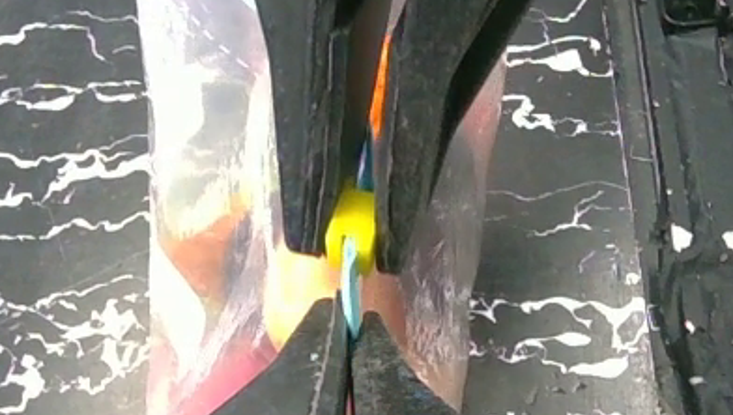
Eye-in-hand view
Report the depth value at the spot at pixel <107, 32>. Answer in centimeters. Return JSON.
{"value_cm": 52.9}

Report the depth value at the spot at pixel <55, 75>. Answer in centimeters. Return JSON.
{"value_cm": 52.0}

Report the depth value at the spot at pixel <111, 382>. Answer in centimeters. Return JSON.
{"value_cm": 41.3}

